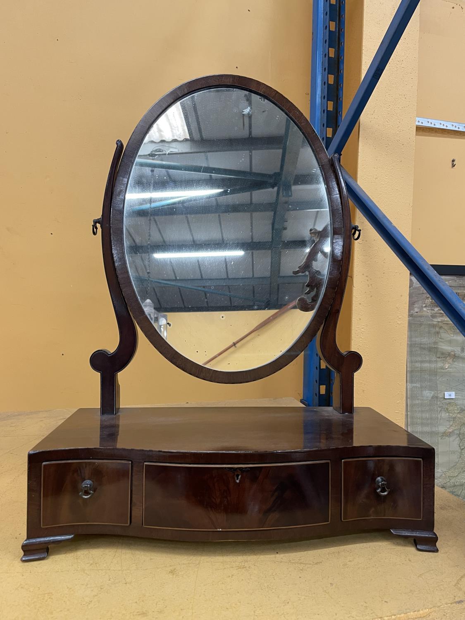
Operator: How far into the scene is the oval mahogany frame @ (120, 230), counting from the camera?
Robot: Close to 78.6 cm.
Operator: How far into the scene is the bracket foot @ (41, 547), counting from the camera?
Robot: Close to 67.6 cm.
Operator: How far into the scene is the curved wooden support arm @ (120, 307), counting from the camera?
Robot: Close to 78.6 cm.
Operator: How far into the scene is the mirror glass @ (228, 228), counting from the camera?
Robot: Close to 81.7 cm.
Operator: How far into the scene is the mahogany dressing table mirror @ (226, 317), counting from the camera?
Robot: Close to 81.5 cm.
